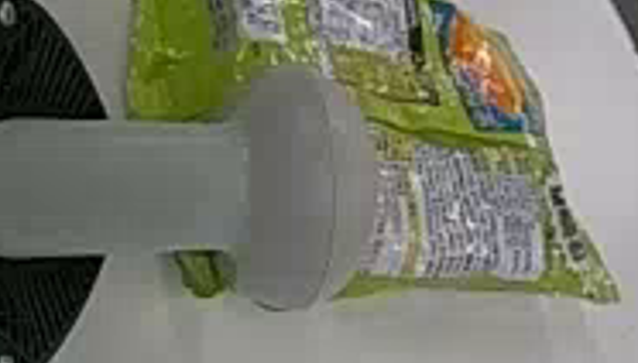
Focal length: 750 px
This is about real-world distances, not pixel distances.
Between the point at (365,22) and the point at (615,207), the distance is 0.248 m.
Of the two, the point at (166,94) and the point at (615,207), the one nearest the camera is the point at (166,94).
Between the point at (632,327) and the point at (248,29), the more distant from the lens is the point at (632,327).
